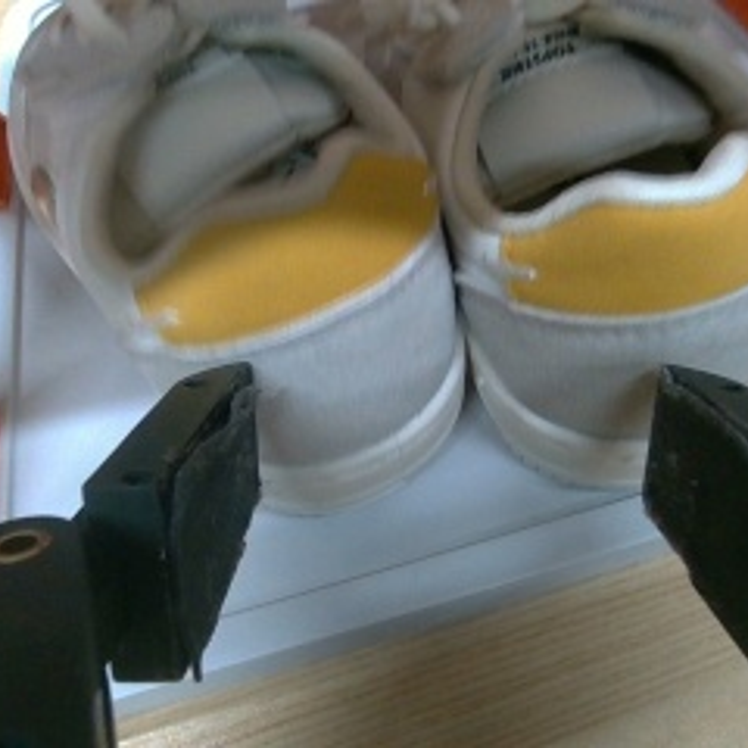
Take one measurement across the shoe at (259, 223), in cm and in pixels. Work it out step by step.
True span ≈ 4.9 cm
Opposite edges: (116, 327), (404, 119)
Span in the image = √((404 − 116)² + (327 − 119)²) = 355 px
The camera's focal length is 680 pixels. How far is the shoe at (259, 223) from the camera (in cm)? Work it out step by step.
Distance from the camera = focal length × true span ÷ span in the image = 680 × 4.9 ÷ 355 = 9.4 cm
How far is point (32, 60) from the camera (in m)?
0.12
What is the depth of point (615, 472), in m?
0.11
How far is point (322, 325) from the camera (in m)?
0.08
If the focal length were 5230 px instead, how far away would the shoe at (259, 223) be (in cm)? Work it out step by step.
Distance from the camera = focal length × true span ÷ span in the image = 5230 × 4.9 ÷ 355 = 72.2 cm
